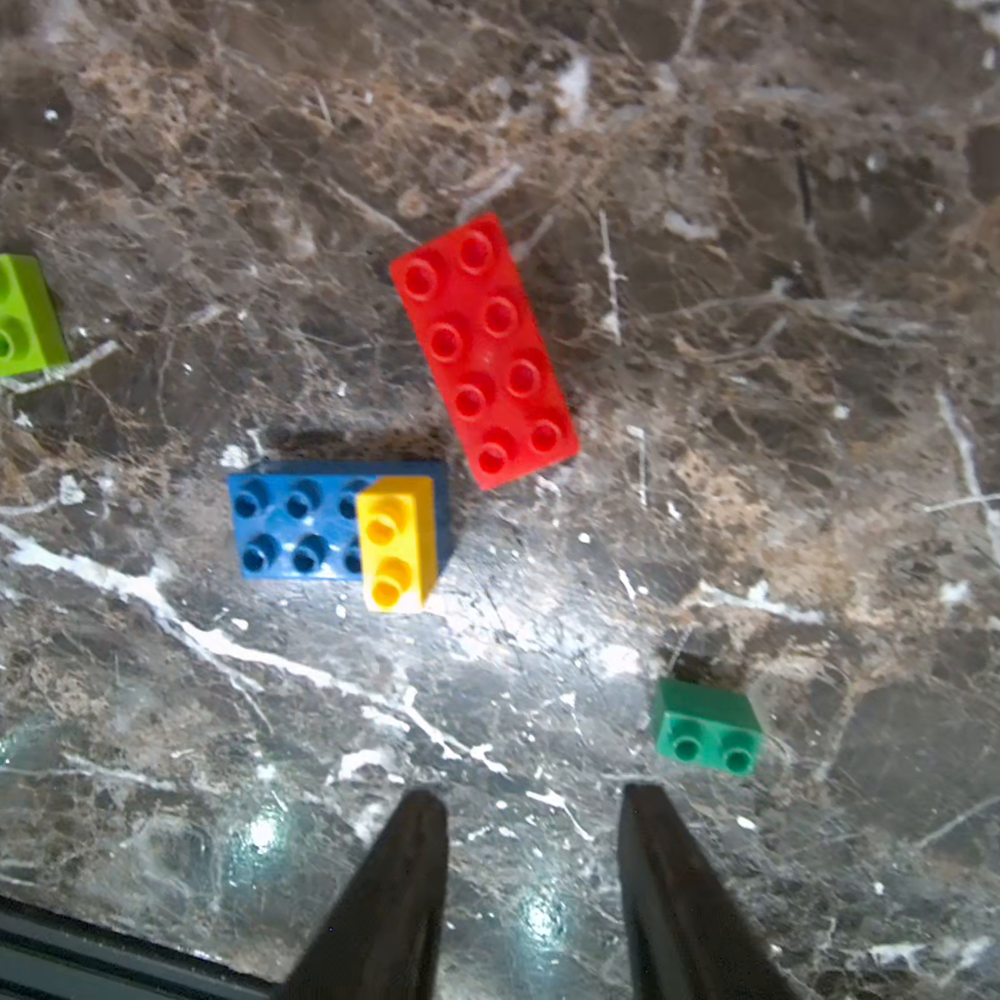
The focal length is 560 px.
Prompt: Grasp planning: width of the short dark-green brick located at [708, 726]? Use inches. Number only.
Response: 1.4

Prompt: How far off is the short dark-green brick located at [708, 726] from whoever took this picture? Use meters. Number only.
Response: 0.179

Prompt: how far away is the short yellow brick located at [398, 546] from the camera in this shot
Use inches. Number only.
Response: 5.9

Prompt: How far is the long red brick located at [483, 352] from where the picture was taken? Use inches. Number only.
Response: 6.1

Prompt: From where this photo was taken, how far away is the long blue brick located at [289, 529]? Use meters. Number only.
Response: 0.173

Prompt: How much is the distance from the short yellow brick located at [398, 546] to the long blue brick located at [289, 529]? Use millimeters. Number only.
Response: 45

